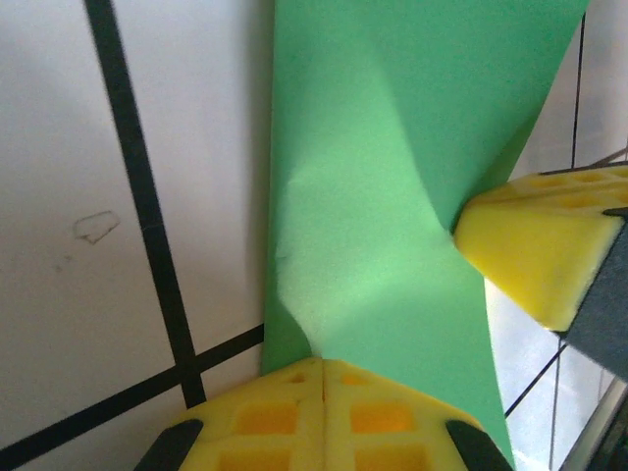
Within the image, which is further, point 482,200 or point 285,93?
point 482,200

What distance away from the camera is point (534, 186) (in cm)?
12.3

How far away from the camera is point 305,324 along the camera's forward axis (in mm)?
89

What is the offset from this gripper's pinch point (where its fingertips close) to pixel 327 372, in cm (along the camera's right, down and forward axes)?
(0.2, -0.6, -1.2)

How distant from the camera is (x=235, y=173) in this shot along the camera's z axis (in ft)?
0.242

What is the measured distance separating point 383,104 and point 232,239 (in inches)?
1.89

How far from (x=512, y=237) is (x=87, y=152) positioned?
10.3 centimetres

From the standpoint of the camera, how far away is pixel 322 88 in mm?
79

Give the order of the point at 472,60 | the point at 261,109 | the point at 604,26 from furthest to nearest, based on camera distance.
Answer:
the point at 604,26
the point at 472,60
the point at 261,109

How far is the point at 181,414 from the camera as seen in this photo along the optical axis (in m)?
0.070

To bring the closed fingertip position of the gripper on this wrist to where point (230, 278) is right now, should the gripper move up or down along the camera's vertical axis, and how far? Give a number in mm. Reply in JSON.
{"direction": "up", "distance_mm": 26}

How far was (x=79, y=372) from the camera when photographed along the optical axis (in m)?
0.061

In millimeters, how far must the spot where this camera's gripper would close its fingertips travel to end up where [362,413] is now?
24

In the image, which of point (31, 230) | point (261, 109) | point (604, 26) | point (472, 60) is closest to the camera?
point (31, 230)

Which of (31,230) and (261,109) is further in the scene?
(261,109)

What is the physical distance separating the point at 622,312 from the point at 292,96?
96 mm

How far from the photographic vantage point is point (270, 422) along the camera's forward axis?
72mm

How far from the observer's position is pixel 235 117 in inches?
2.83

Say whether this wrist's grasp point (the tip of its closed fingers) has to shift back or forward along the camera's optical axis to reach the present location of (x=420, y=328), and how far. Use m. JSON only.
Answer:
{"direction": "forward", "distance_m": 0.024}

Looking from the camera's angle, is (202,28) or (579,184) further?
(579,184)

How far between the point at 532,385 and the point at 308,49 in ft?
0.667

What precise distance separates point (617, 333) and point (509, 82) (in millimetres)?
78

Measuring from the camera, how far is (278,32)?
0.072 metres

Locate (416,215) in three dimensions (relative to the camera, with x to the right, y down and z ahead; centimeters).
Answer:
(2.9, -0.6, 10.7)

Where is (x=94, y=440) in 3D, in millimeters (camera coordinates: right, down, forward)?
(-36, 34, 64)

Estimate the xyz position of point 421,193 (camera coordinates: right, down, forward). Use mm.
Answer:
(30, -12, 107)
